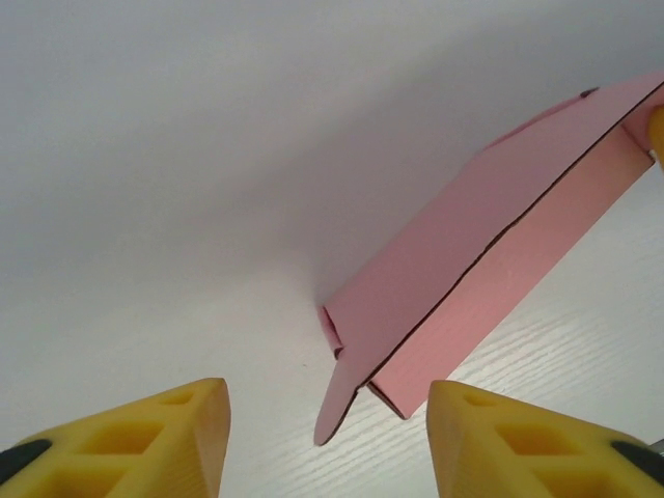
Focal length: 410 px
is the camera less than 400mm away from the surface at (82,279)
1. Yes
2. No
1
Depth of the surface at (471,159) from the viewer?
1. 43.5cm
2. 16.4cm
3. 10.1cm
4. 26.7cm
4
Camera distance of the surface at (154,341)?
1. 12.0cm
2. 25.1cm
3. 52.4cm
2
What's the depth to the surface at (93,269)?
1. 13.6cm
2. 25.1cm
2
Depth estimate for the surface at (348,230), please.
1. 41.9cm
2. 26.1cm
2
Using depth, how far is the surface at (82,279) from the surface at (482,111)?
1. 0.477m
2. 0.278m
2
